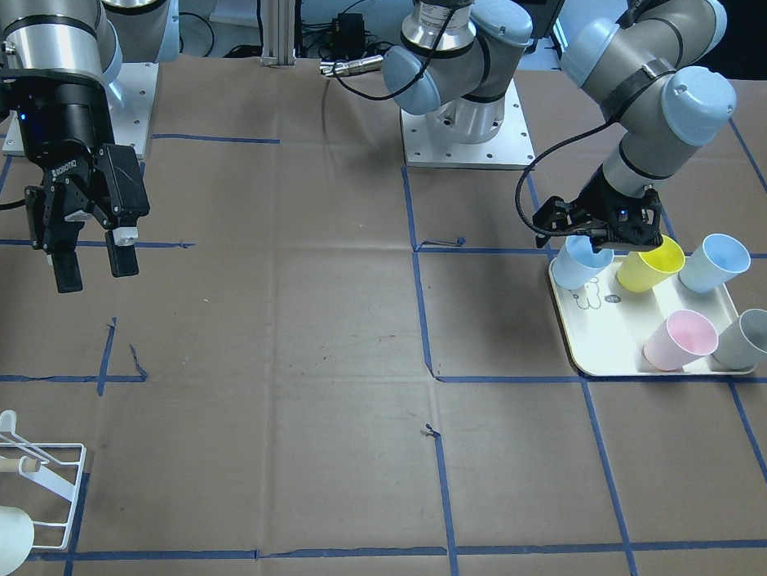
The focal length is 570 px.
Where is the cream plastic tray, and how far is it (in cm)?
(607, 326), 92.1 cm
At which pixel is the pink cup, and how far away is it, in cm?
(684, 337), 88.0 cm
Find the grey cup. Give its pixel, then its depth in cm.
(754, 336), 88.4 cm
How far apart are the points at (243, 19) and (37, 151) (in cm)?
207.3
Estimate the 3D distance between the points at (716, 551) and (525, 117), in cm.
81.3
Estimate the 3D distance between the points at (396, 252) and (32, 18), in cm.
65.4
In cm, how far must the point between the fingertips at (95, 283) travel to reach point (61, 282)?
4.5
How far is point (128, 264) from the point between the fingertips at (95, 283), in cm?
5.6
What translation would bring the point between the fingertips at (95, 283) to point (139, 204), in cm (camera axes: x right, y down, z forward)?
5.0, -6.3, -3.8
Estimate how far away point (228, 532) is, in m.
0.744
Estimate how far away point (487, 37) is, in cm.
92.1
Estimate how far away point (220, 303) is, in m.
0.912
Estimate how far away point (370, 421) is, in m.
0.830
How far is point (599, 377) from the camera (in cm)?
87.5
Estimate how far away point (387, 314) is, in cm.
91.8
